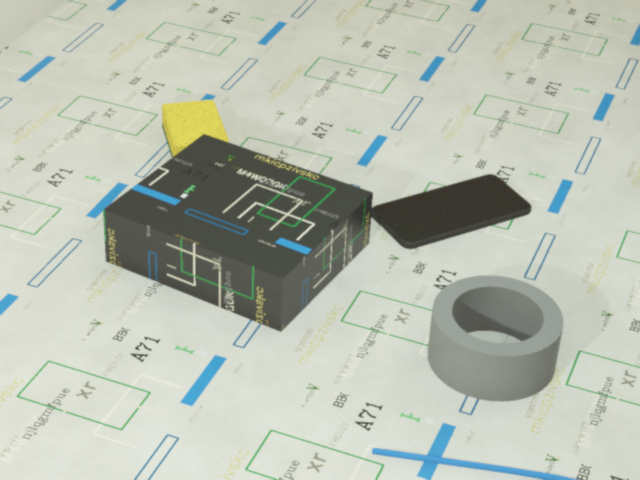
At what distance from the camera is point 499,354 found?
3.640 ft

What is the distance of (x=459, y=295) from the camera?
1171 millimetres

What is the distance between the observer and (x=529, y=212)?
1361mm

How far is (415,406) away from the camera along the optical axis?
112.6cm

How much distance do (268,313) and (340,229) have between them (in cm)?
10.6

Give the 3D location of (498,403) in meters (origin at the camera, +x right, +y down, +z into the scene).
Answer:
(0.145, 0.133, 1.134)

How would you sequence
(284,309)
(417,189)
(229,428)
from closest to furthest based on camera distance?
(229,428) < (284,309) < (417,189)

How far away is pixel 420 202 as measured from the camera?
1358 mm

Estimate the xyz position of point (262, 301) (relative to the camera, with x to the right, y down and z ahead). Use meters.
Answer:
(-0.049, 0.052, 1.189)

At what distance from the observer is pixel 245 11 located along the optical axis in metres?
1.706

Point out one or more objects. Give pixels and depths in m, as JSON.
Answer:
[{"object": "phone", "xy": [450, 211], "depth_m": 1.347}]

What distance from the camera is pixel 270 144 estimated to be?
4.762ft

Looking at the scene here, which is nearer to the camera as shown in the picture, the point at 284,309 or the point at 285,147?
the point at 284,309

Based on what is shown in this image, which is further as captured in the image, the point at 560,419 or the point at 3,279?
the point at 3,279

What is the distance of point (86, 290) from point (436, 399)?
0.328 m

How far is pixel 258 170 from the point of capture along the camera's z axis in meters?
1.299

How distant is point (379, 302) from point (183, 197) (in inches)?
7.87

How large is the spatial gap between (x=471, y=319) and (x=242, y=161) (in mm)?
272
